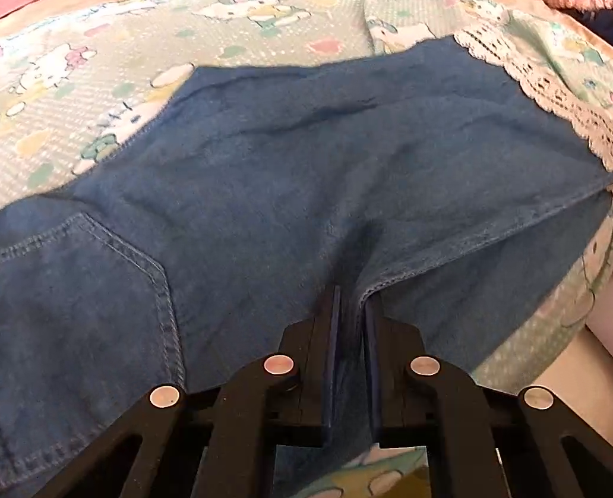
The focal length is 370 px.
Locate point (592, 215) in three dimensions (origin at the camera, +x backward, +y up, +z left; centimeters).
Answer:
(-19.2, 1.8, -19.2)

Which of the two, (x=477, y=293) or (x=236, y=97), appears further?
(x=236, y=97)

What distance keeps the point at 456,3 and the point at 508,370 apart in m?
0.41

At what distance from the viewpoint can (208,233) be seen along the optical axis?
0.511 ft

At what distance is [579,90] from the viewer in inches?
10.56

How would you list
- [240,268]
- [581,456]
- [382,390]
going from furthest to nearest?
[240,268], [382,390], [581,456]

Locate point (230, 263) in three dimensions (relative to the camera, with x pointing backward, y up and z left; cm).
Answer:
(-15.1, -0.6, 3.2)

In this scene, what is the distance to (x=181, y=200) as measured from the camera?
0.530ft

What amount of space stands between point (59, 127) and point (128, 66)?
3.29 inches

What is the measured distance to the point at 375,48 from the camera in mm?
287

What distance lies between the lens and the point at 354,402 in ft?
0.41

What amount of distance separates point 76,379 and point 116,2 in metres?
0.44

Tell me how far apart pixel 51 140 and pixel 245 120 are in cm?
15.6

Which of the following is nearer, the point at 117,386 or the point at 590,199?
the point at 117,386

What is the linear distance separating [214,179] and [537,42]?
424 mm

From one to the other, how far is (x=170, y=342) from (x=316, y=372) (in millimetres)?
78

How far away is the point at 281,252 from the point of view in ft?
0.51

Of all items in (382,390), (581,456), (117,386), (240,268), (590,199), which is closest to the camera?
(581,456)

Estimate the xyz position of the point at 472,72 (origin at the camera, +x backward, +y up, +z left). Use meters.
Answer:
(-0.233, 0.133, -0.124)

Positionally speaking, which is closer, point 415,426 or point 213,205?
point 415,426

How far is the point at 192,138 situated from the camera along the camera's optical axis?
18.3 cm

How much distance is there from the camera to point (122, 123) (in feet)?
0.72

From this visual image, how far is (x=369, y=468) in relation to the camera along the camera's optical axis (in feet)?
0.44
